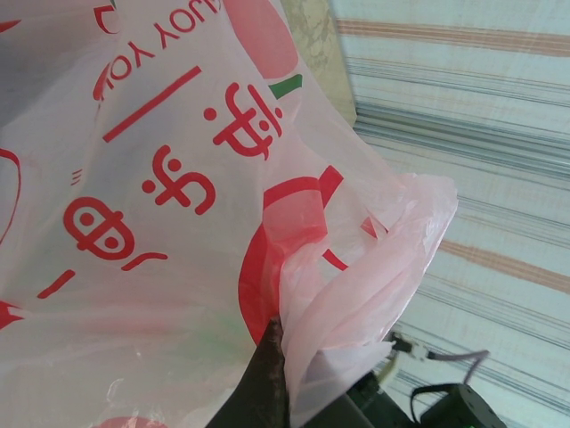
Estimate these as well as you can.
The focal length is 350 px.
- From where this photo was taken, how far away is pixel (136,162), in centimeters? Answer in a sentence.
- The estimated depth of pixel (136,162) from the camera is 12.8 centimeters.
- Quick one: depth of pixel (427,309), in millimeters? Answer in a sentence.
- From the viewpoint of this photo, pixel (427,309) is 760 millimeters away.
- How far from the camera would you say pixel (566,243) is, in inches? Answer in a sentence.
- Along the camera's viewing axis, pixel (566,243) is 27.8 inches out.
